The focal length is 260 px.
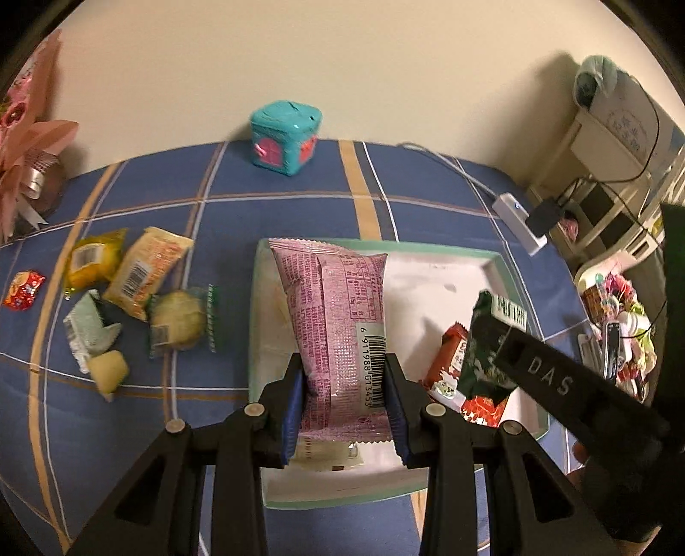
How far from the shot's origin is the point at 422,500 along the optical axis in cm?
17.4

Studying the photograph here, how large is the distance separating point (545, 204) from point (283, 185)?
397 mm

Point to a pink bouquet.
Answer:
[30,142]

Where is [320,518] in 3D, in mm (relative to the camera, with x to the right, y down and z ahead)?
(-17, 184, 157)

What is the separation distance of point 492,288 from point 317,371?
288 millimetres

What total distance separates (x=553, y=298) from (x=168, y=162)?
66.1 centimetres

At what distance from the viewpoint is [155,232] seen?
0.22 meters

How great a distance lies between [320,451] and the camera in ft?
0.56

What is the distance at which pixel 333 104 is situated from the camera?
344 mm

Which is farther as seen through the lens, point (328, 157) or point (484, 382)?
point (328, 157)

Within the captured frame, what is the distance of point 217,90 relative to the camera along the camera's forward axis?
10.95 inches

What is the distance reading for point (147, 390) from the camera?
0.583 feet

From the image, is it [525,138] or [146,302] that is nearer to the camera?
[146,302]

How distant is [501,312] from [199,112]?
0.47 meters

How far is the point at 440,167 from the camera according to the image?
41.8 cm

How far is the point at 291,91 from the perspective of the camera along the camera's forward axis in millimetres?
313

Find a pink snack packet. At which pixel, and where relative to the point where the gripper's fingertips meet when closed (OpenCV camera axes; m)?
(336, 316), offset (-0.002, -0.026, -0.022)

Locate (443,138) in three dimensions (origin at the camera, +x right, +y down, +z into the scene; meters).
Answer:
(0.199, -0.303, 0.419)

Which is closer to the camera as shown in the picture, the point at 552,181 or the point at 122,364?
the point at 122,364

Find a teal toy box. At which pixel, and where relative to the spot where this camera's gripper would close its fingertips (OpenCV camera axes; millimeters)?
(284,137), offset (-69, -225, 145)
